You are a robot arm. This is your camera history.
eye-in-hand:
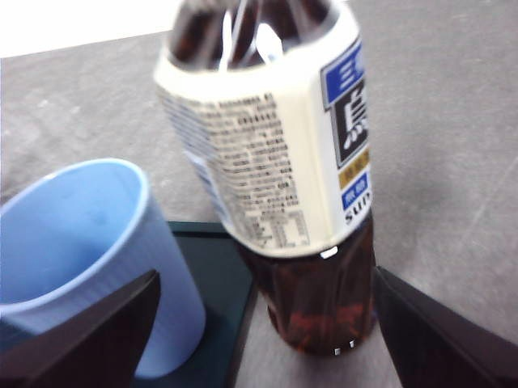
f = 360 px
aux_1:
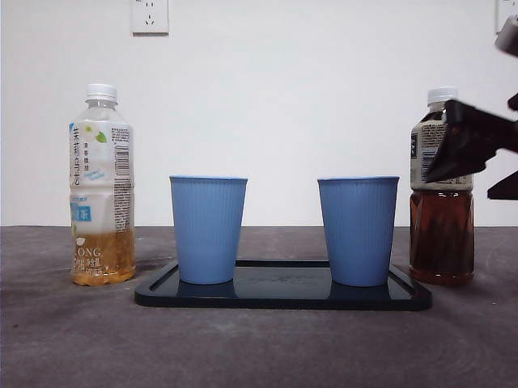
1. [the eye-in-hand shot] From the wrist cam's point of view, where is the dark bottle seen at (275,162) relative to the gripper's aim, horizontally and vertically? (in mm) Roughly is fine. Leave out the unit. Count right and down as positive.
[2, -42]
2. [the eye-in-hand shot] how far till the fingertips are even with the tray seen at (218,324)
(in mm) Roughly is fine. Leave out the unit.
78
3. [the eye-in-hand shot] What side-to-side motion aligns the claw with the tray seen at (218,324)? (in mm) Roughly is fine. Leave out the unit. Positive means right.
-30
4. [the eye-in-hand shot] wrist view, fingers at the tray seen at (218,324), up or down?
down
